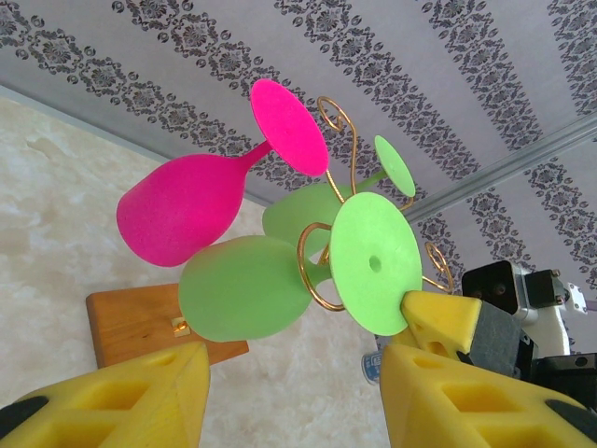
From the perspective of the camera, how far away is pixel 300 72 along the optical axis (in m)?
0.559

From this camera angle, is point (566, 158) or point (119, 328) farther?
point (566, 158)

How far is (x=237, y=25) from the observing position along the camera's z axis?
18.94 inches

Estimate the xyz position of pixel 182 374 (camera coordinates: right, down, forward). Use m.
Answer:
(-0.022, 0.030, 0.074)

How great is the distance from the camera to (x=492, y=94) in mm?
663

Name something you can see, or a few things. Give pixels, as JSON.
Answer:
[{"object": "pink wine glass", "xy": [182, 210]}]

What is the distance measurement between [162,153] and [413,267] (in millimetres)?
557

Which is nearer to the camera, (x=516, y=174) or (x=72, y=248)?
(x=72, y=248)

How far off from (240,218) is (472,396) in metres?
0.655

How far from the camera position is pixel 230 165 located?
27.9cm

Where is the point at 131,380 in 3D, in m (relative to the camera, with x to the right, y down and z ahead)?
(-0.031, 0.030, 0.071)

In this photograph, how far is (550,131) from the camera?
2.562ft

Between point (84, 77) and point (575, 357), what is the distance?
609 mm

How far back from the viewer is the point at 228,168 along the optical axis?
27.9 centimetres

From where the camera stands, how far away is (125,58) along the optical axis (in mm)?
494

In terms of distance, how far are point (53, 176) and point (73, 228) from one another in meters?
0.074

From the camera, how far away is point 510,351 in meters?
0.191

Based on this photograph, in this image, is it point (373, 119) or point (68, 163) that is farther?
point (373, 119)
